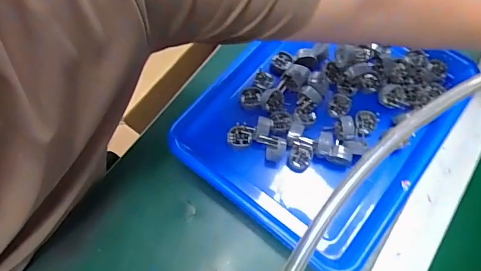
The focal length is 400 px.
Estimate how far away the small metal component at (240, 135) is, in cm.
46.3
